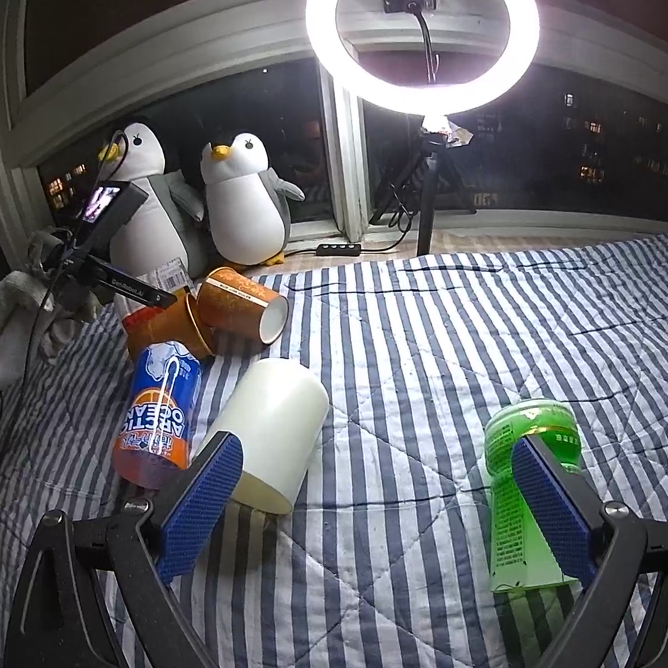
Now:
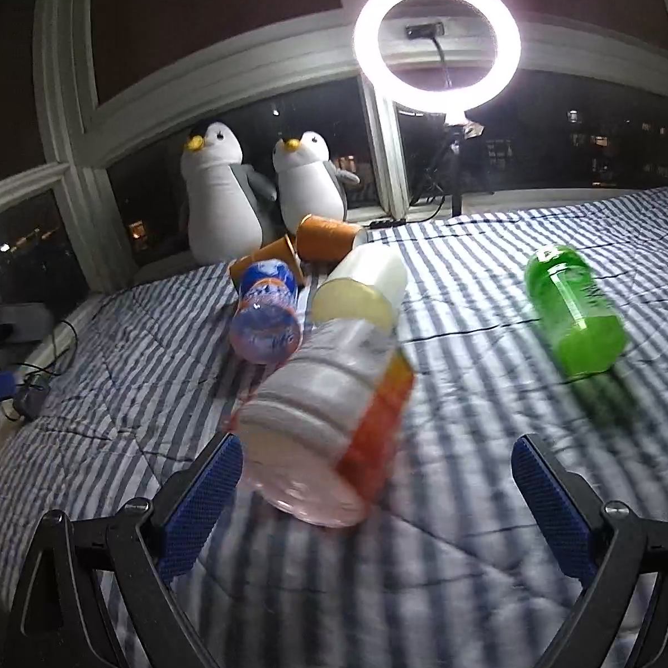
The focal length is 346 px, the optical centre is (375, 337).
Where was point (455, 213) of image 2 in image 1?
[422, 251]
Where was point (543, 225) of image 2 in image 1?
[531, 281]
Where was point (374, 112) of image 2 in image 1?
[330, 105]
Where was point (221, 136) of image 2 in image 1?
[139, 141]
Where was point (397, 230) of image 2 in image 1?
[343, 272]
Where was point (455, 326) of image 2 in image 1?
[381, 490]
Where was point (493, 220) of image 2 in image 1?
[468, 267]
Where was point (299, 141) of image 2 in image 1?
[229, 147]
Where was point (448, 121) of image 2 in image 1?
[426, 126]
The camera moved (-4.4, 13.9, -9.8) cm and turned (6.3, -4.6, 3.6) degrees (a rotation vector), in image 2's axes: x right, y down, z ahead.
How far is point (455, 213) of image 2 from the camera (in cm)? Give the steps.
In image 1: (422, 251)
Lens distortion: too large to triangulate
Estimated depth ~ 55.3 cm
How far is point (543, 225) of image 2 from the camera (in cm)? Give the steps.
In image 1: (531, 281)
Lens distortion: too large to triangulate
Estimated depth ~ 48.5 cm
